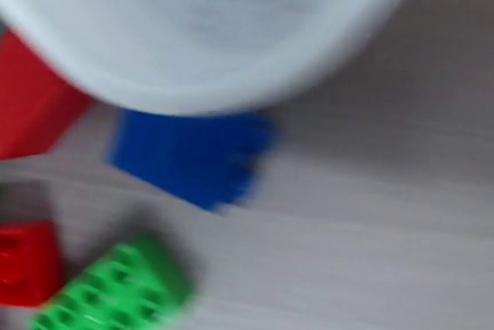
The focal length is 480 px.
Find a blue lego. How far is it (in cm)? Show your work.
Location: (202, 159)
Endpoints: (111, 159), (256, 162)
Apparent span = √((256 - 111)² + (162 - 159)²) = 145 px
True span ≈ 4.3 cm
Depth = focal length × true span / apparent span = 480 × 4.3 / 145 = 14.2 cm
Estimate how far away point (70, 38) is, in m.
0.108
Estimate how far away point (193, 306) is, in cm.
17.6
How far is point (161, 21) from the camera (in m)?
0.167
